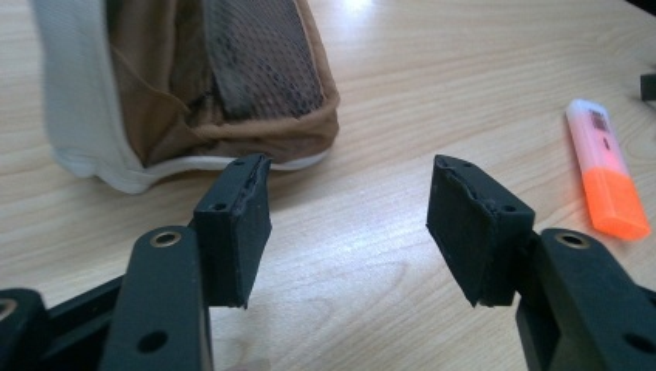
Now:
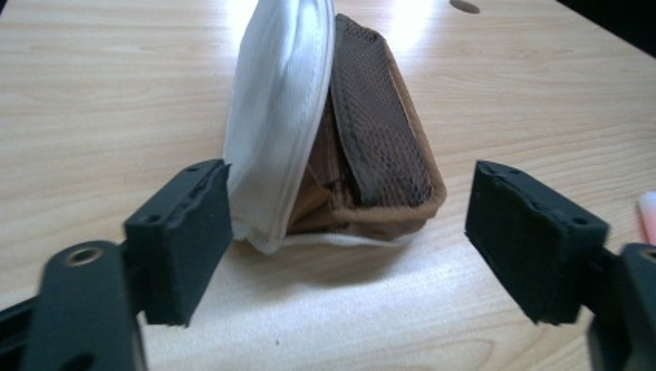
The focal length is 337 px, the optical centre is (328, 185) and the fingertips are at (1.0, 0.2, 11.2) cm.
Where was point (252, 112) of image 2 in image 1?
out of view
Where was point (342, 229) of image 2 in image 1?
[209, 150]
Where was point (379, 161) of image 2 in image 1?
[252, 67]
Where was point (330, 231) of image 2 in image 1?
[194, 153]
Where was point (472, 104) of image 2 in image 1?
[396, 28]
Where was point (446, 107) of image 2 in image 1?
[367, 32]
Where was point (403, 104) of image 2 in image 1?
[301, 17]
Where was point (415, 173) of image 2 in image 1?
[300, 80]
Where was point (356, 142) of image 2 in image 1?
[222, 47]
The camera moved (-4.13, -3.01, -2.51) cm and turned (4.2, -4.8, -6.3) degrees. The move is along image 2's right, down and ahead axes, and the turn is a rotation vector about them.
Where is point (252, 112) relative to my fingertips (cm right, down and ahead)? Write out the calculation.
Match in image 1: out of view, so can't triangulate
Estimated depth ≈ 13.6 cm
Right of the camera = (x − centre x) × depth ÷ focal length = (252 − 328) × 13.6 ÷ 337 = -3.1 cm
Down from the camera = (y − centre y) × depth ÷ focal length = (112 − 185) × 13.6 ÷ 337 = -2.9 cm
From the fingertips = (right, down, depth) − fingertips = (-3.1, -2.9, 13.6) − (1.0, 0.2, 11.2) = (-4.1, -3.1, 2.4) cm
Is that point where the fingertips would close? no
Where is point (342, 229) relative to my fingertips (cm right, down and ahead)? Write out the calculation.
Match in image 1: (209, 150)
Lens distortion: small
Corrected for the turn = (209, 150) rotated by (-4.2, 4.8, 6.3) degrees = (244, 164)
Shift in x = 244 − 342 = -98 px
Pixels from centre = 244 − 328 = -84 px
Depth = (focal length × move right − pixels from centre × move ahead) ÷ shift = (337 × (-4.13) − (-84) × (-2.51)) ÷ (-98) = (-1391.81 − 210.84) ÷ (-98) = -1602.65 ÷ (-98) = 16.4 cm
Right of the camera = (x − centre x) × depth ÷ focal length = (342 − 328) × 16.4 ÷ 337 = 0.7 cm
Down from the camera = (y − centre y) × depth ÷ focal length = (229 − 185) × 16.4 ÷ 337 = 2.1 cm
From the fingertips = (right, down, depth) − fingertips = (0.7, 2.1, 16.4) − (1.0, 0.2, 11.2) = (-0.3, 1.9, 5.2) cm
Is that point where the fingertips would close? no
